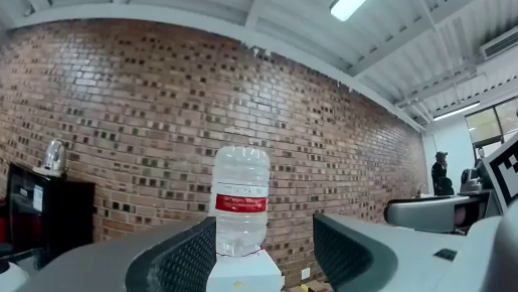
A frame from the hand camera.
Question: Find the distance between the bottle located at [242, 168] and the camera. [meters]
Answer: The depth is 0.550 m.

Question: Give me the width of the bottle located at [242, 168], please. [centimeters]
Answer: The bottle located at [242, 168]: about 20.5 cm.

